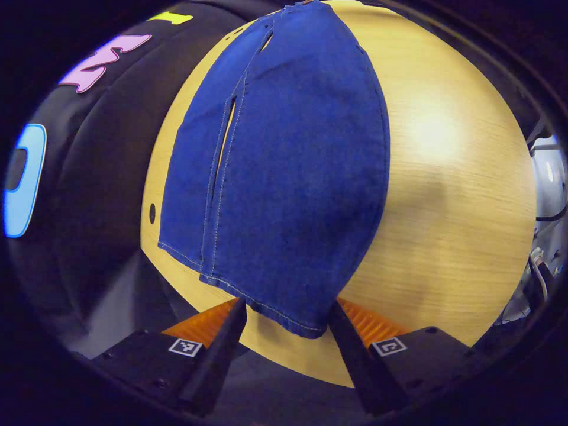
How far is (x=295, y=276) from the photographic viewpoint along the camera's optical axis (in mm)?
156

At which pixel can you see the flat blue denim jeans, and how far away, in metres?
(289, 178), 0.166 metres

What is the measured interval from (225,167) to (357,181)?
158 millimetres

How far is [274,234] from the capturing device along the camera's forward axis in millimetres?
172

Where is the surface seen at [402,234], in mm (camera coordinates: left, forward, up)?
(-85, 116, -17)

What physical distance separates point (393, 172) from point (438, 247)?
7.1cm

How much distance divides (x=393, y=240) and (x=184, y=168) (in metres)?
0.326

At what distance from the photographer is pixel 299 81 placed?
0.540 ft

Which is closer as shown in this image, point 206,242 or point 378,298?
point 378,298

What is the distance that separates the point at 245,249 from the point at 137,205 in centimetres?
57.1

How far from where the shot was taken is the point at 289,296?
158mm

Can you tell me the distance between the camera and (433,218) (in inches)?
4.02

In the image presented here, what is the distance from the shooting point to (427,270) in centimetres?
10.2

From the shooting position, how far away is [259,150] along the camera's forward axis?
7.44 inches

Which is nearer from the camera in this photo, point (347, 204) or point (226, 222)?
point (347, 204)

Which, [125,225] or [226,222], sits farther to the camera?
[125,225]

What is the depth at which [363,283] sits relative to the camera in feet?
0.424

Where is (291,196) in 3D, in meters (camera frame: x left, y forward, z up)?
(-0.006, 0.163, 0.016)
